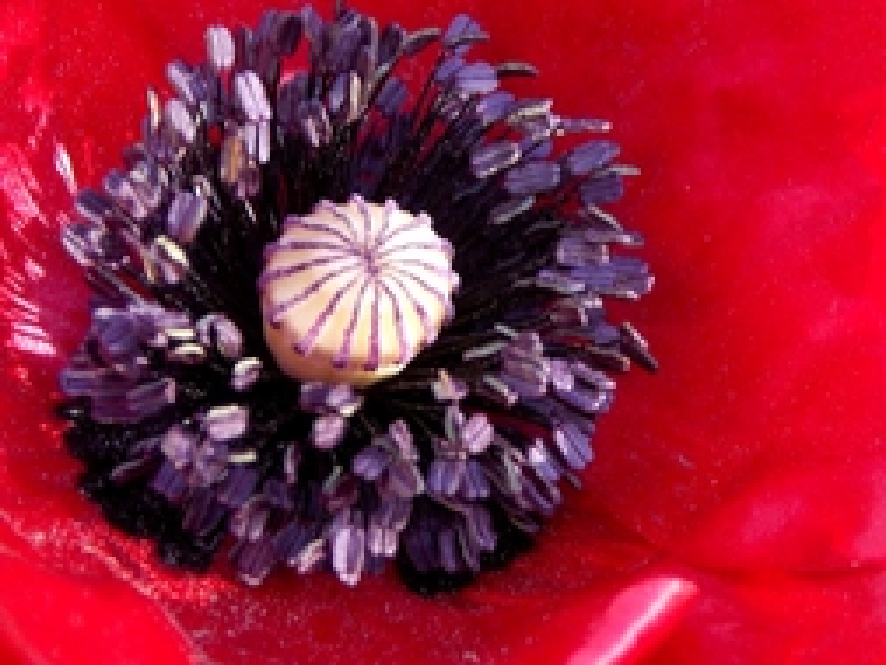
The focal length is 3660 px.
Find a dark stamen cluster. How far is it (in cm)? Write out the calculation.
Pixel: (404, 428)
Edges: (159, 547), (530, 71)
Size in the image = √((530 − 159)² + (547 − 71)²) = 604 px
Actual size ≈ 2.7 cm
Depth = focal length × actual size ÷ size in the image = 3660 × 2.7 ÷ 604 = 16.4 cm
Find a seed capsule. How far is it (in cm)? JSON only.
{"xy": [355, 292], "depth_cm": 15.9}
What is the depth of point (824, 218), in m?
0.16
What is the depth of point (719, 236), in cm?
16.8
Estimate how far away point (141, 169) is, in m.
0.16
